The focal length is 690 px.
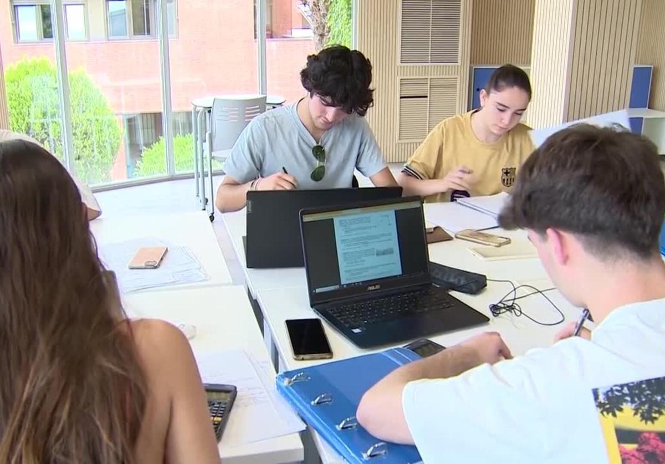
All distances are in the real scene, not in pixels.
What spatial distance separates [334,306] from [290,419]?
0.48 m

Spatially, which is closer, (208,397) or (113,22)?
(208,397)

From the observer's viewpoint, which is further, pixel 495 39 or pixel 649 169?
pixel 495 39

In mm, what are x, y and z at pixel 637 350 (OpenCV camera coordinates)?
(411, 159, 936)

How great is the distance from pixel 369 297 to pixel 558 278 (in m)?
0.77

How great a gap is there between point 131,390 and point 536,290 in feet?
4.44

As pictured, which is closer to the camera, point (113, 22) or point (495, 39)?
point (113, 22)

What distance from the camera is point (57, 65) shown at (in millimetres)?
5637

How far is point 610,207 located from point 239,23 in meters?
5.91

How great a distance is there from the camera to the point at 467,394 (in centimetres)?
100

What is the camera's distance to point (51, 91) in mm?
5680

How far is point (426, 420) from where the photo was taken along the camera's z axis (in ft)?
3.45

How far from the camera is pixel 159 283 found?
6.62ft

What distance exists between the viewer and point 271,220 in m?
2.06

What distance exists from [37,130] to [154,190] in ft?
3.48

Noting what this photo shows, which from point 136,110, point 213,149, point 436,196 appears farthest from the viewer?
point 136,110

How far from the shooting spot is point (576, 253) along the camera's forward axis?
1.07 metres

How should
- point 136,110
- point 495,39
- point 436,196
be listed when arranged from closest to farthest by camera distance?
point 436,196
point 136,110
point 495,39

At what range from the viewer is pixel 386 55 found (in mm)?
6719

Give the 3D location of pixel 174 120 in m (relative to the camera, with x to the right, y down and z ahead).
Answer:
(-1.46, -1.03, 6.41)

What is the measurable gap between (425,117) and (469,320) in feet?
18.2

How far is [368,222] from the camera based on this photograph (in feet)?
6.05

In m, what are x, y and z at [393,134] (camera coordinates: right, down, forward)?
(0.62, -0.98, 6.98)
